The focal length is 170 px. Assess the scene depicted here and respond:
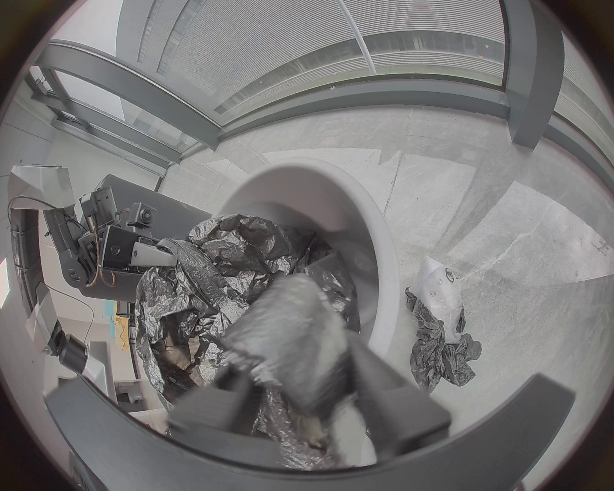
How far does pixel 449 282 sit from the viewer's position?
6.89 inches

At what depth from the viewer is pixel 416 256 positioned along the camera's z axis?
0.857 feet

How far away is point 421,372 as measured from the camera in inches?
6.59

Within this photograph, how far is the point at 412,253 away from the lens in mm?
267

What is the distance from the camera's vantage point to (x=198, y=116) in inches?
30.36

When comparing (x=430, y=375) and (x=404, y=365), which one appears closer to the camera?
(x=430, y=375)

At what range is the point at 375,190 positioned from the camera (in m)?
0.33

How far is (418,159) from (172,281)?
459 millimetres

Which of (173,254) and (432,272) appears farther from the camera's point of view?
(432,272)

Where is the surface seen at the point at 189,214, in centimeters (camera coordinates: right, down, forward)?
(-34.0, -9.2, 41.2)

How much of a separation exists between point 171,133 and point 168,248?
2.14m

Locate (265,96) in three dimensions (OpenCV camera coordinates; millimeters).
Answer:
(-192, -692, 585)

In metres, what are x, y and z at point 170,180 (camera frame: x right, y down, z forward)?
(-1.966, -0.953, 1.864)

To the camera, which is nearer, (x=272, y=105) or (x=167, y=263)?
(x=167, y=263)

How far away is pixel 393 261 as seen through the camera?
0.255 feet

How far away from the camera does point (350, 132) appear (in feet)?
1.29

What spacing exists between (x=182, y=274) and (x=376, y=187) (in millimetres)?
367

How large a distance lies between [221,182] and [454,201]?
90.2 cm

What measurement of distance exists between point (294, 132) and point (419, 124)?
414 millimetres

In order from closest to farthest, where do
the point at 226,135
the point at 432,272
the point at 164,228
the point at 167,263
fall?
the point at 167,263 → the point at 432,272 → the point at 164,228 → the point at 226,135

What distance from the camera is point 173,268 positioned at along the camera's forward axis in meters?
0.14

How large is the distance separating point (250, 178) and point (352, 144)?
34.2 cm

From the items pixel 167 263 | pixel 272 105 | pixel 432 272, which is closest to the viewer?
pixel 167 263
